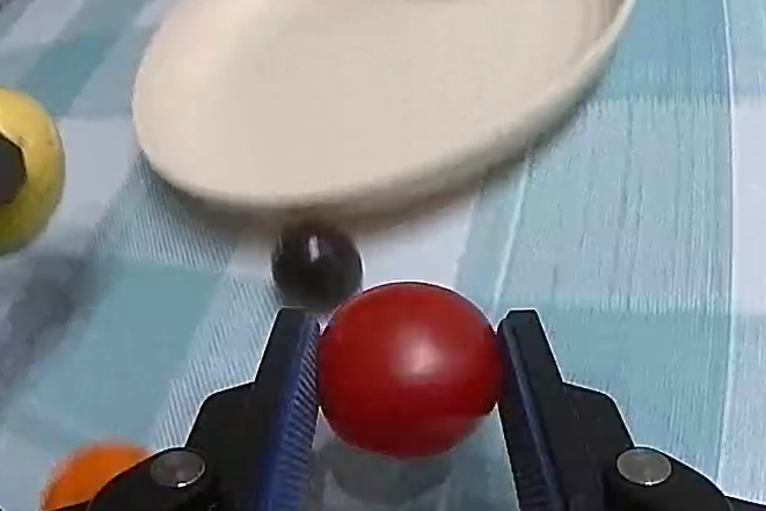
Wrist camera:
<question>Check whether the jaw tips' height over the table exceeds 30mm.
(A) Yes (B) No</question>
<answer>A</answer>
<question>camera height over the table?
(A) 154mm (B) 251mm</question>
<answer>A</answer>
